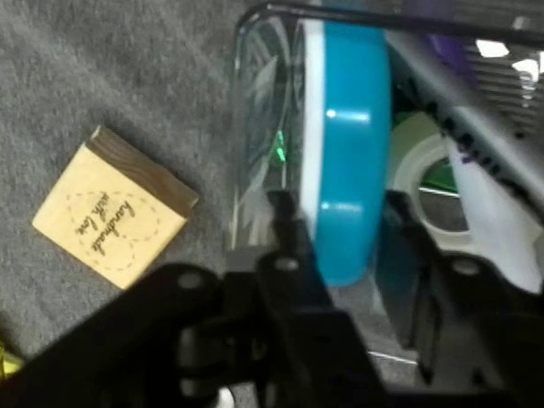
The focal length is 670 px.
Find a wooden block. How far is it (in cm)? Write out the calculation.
Position in the image: (118, 204)
Opposite edges: (63, 173), (166, 245)
Apparent span = √((166 − 63)² + (245 − 173)²) = 126 px
Actual span ≈ 5.1 cm
Distance from the camera = focal length × actual span / apparent span = 670 × 5.1 / 126 = 27.1 cm
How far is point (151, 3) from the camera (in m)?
0.250
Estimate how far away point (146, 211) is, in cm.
26.9
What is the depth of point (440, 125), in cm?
18.9
